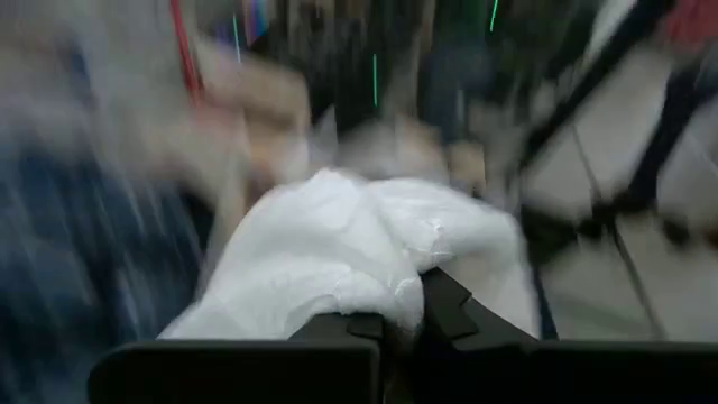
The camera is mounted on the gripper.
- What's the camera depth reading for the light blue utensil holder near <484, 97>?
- not in view
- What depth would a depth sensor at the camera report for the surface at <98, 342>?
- 33 centimeters
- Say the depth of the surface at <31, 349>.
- 31 centimeters
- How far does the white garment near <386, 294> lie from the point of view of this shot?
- 7 centimeters
